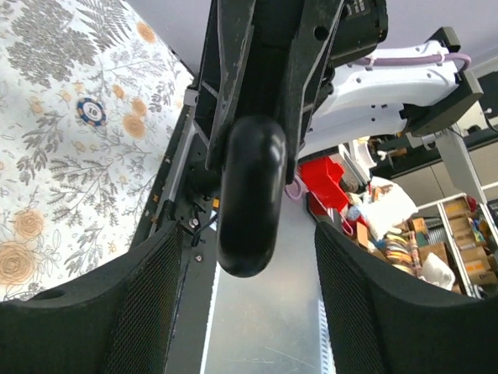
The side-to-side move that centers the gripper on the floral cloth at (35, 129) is 244 millimeters left.
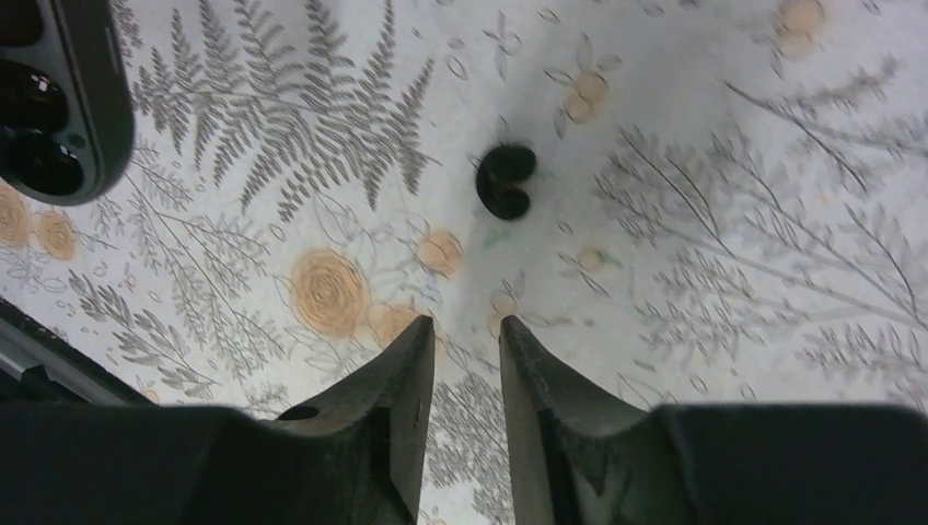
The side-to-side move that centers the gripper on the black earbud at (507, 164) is 14 millimeters right.
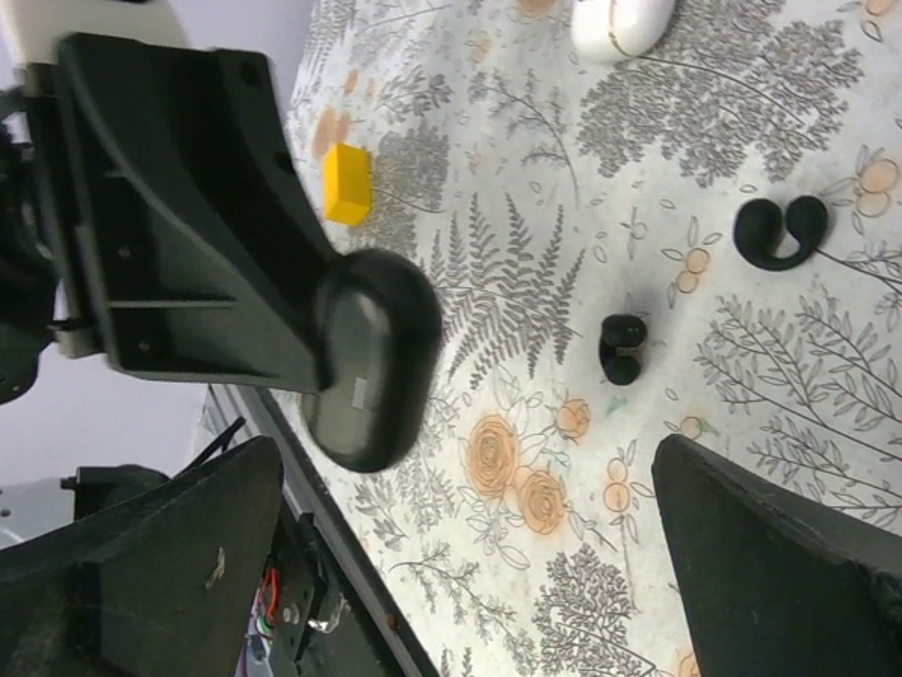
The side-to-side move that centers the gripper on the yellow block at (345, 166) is 87 millimeters left.
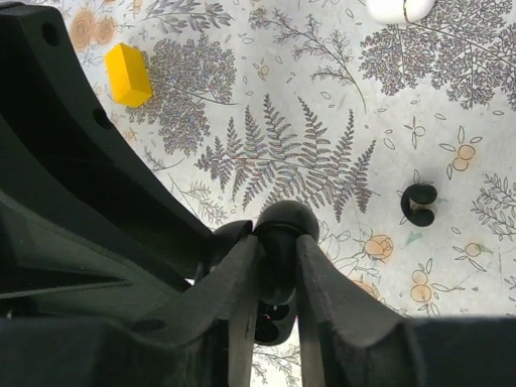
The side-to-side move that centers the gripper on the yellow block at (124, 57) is 139 millimeters left.
